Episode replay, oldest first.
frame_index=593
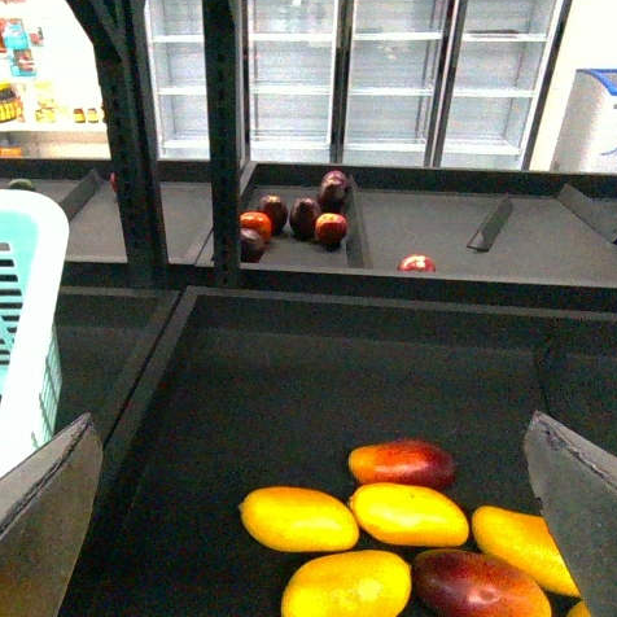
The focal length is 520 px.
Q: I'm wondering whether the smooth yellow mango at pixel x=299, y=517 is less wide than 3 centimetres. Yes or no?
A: no
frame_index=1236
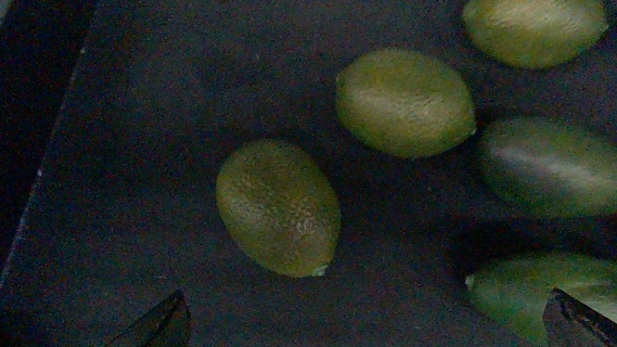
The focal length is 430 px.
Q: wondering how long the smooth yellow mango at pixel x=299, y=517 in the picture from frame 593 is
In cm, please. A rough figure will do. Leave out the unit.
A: 12
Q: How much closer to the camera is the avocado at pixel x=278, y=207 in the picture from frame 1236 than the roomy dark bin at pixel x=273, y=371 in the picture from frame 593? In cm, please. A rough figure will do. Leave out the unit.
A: 57
